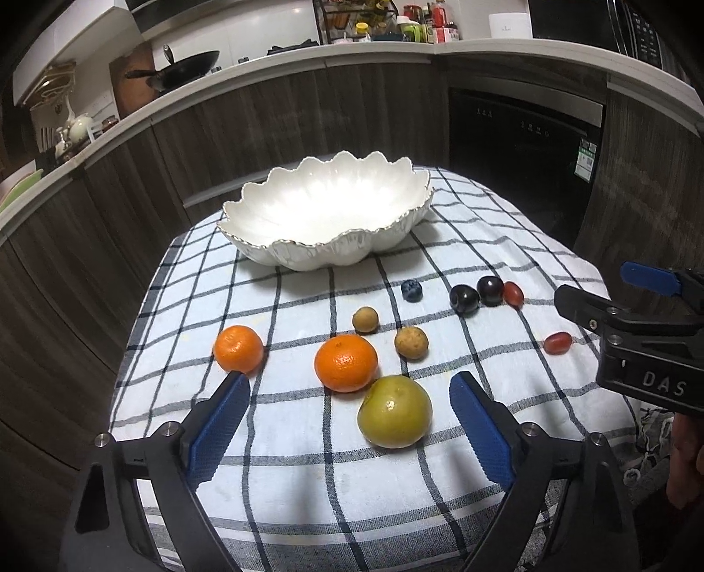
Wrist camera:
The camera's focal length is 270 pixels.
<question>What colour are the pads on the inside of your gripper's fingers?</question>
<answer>The pads are blue.</answer>
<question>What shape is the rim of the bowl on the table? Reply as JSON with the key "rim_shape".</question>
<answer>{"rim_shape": "scalloped"}</answer>
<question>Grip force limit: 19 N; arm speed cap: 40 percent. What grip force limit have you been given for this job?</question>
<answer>The grip force limit is 19 N.</answer>
<question>Which is closer to the camera if you compare pixel (240,151) and the large orange seen at (346,362)? Format: JSON</question>
<answer>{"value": "large orange seen at (346,362)"}</answer>
<question>is the checked cloth seen at (308,484) nearer to camera compared to the smaller orange seen at (239,349)
Format: JSON</question>
<answer>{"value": true}</answer>
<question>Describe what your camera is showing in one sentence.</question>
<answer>A table in a kitchen is covered with a checked cloth and holds a white bowl and assorted loose fruit, with gripper jaws reaching in from the edges.</answer>
